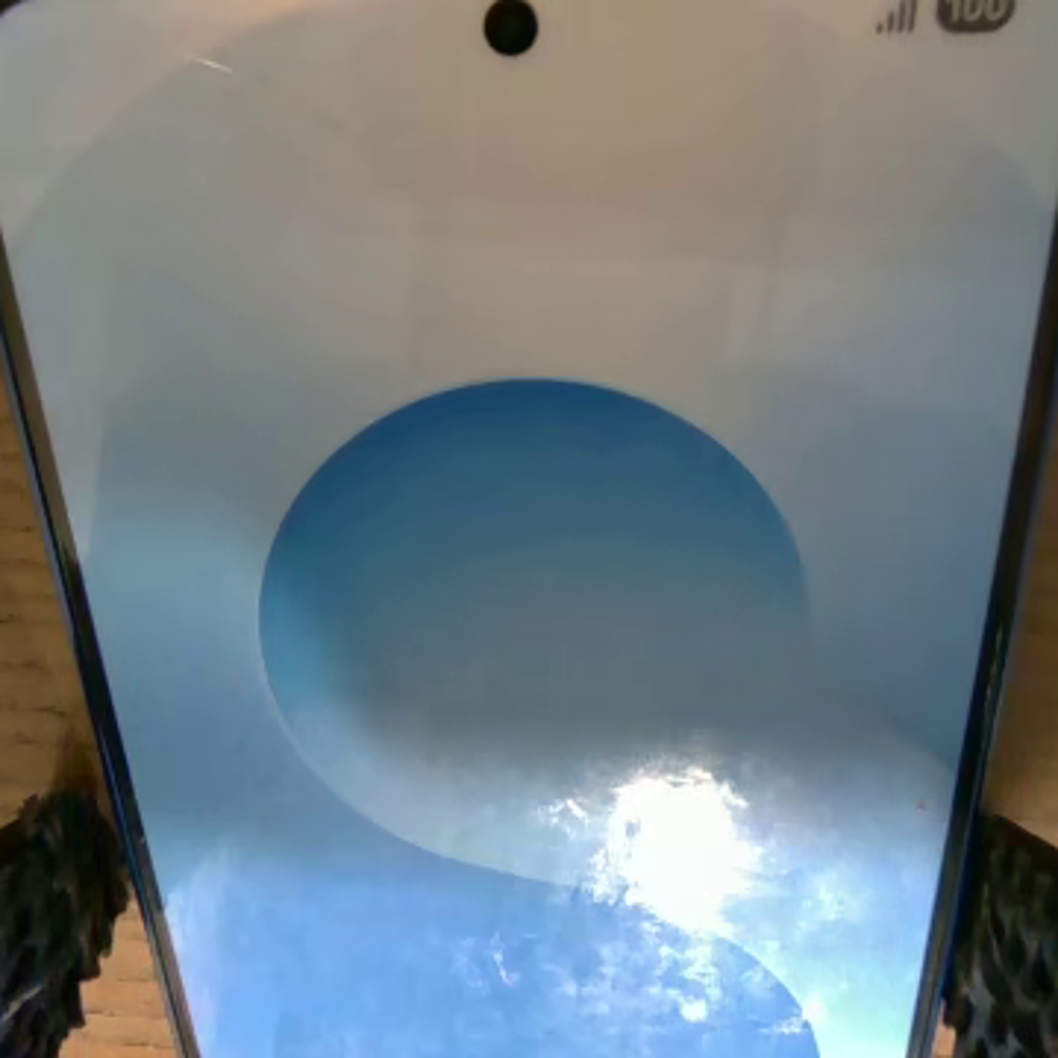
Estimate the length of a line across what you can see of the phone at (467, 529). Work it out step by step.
True size ≈ 7.5 cm
Endpoints: (48, 529), (1027, 529)
Size in pixels = 1027 - 48 = 979 px
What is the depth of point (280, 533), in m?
0.072
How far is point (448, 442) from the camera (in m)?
0.069
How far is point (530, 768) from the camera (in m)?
0.081
